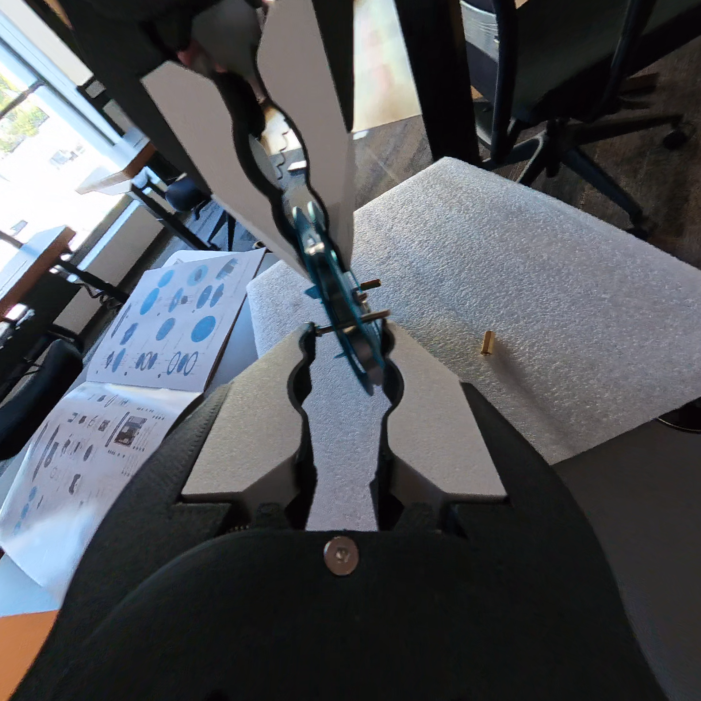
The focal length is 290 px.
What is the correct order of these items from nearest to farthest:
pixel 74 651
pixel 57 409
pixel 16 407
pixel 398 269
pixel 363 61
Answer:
1. pixel 74 651
2. pixel 398 269
3. pixel 57 409
4. pixel 16 407
5. pixel 363 61

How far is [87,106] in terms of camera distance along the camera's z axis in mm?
2374

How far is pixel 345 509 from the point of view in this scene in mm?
185

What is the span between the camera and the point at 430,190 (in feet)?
0.956

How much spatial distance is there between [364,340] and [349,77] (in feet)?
0.332

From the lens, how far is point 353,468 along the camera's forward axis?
0.195 meters

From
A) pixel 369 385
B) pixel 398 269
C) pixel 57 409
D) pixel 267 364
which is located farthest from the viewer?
pixel 57 409

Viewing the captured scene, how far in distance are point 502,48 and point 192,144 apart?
30.19 inches

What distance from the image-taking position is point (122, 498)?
0.063 m

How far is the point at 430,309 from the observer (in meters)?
0.223

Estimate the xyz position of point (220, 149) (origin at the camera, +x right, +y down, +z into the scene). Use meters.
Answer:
(-0.053, -0.082, 0.120)

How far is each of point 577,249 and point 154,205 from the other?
5.501 feet

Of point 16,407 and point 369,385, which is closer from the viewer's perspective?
point 369,385

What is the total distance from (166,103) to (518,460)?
0.546 ft

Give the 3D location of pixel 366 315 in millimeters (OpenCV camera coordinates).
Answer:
(8, -16, 136)

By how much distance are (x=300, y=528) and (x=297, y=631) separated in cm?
16.8

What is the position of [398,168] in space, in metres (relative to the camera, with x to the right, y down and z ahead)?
(0.261, -0.988, 1.596)

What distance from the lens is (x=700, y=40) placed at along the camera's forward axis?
1.075m

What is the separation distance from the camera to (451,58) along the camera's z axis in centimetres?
43.1

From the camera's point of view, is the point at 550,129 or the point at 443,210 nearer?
the point at 443,210

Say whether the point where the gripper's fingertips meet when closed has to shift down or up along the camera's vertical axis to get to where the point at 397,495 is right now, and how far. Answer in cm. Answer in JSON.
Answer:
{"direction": "down", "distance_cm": 5.1}

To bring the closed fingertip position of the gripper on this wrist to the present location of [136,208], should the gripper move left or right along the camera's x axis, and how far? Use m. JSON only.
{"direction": "left", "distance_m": 1.923}

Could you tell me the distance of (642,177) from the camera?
0.932m

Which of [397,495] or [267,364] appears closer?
[397,495]

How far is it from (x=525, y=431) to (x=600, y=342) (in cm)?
6.5

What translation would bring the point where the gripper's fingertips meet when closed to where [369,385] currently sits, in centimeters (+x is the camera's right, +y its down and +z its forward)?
(1.1, 3.4, 1.1)

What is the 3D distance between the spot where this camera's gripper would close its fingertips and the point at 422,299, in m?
0.101
